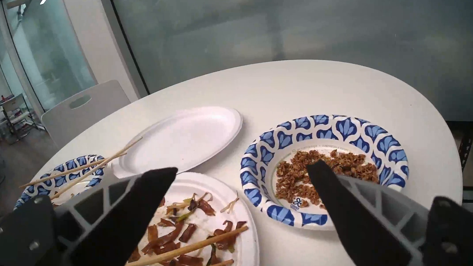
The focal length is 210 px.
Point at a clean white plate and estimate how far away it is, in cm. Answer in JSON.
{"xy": [185, 139], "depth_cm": 43.5}
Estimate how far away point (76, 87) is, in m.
1.923
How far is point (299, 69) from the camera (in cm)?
64.8
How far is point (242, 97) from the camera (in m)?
0.561
